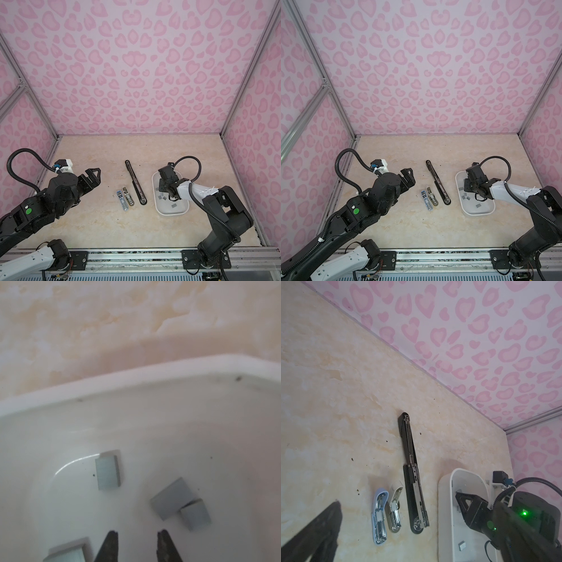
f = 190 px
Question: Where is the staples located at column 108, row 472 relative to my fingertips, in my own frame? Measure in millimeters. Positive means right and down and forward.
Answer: -16, -14, 33

